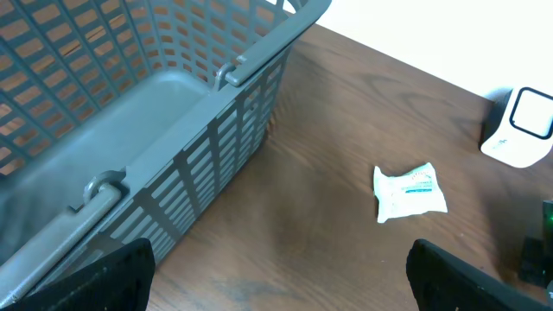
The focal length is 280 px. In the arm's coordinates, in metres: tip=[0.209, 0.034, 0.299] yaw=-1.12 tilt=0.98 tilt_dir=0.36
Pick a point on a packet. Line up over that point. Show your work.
Packet: at (409, 194)
Spot straight below the gripper: (246, 298)
Gap right in the picture ≈ 0.241 m
Gap up in the picture ≈ 0.144 m
Picture right, in the arm's axes = (cos(yaw), sin(yaw)) = (cos(-1.12), sin(-1.12)) = (0.436, -0.900)
Picture up, in the arm's axes = (-sin(yaw), cos(yaw)) = (0.900, 0.436)
Move = gap right · picture right + gap up · picture up = 0.241 · (0.436, -0.900) + 0.144 · (0.900, 0.436) = (0.235, -0.154) m
Goal = tip + move = (0.209, 0.034) + (0.235, -0.154) = (0.444, -0.120) m
Length of the move = √(0.235² + (-0.154)²) = 0.281 m
Lined up before moving (within 0.02 m)? 0.281 ≥ 0.02, so no
